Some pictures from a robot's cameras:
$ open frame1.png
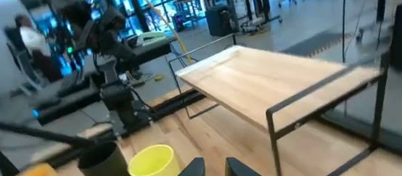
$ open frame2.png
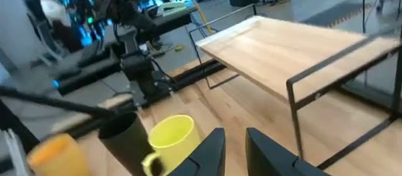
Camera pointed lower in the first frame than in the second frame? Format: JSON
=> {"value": "no"}
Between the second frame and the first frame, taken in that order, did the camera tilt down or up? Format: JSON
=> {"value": "up"}
